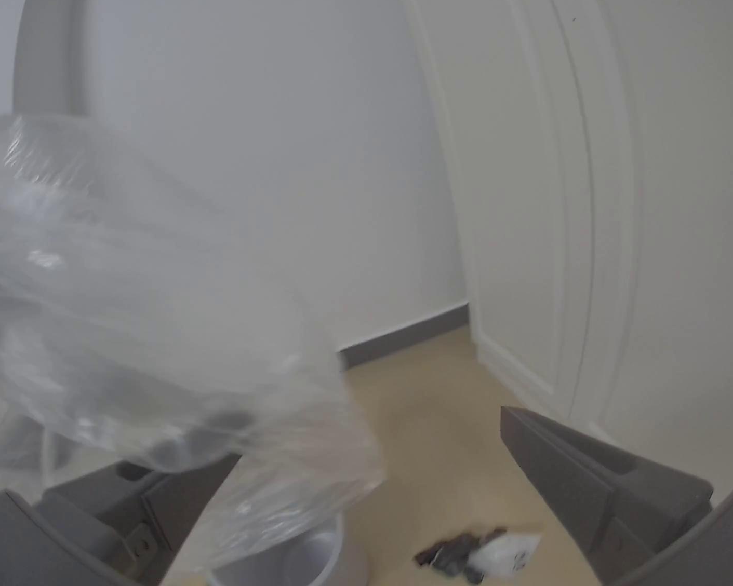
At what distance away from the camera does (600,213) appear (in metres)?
0.274

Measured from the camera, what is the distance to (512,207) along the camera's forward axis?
44.7cm

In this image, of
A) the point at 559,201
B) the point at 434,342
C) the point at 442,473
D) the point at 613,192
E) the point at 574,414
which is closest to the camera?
the point at 613,192

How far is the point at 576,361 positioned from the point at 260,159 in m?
0.909

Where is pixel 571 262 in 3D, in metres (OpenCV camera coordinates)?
(0.321, -0.045, 0.355)

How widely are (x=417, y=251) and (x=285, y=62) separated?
73.3 cm

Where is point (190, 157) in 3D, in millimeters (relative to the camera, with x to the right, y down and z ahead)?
(-520, -392, 648)

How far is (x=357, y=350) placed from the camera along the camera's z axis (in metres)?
0.970

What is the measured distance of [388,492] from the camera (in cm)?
52.5

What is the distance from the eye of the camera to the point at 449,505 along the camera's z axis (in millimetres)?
459

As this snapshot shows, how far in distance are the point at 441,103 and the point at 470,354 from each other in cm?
77.2

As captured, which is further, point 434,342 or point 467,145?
point 434,342

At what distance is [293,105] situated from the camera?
662mm

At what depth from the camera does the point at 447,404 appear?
721mm

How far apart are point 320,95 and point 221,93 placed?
296mm

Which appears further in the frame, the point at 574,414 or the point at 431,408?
the point at 431,408

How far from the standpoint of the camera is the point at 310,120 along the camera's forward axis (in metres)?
0.688

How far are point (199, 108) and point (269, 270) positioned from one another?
0.543 metres

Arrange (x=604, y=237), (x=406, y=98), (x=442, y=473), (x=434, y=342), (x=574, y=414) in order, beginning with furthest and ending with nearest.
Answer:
(x=434, y=342) > (x=406, y=98) > (x=442, y=473) > (x=574, y=414) > (x=604, y=237)

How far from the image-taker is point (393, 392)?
0.823 m

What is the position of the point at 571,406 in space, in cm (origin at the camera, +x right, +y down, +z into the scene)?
(40.8, 23.1, 43.1)

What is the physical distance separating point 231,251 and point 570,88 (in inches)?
34.03

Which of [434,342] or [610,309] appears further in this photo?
[434,342]
